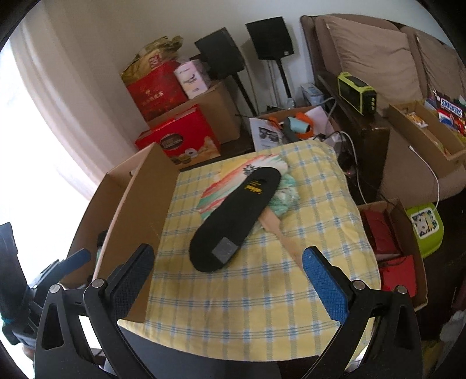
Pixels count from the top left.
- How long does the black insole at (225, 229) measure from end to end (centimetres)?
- 22.1 cm
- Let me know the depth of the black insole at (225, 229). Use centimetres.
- 28.9 cm
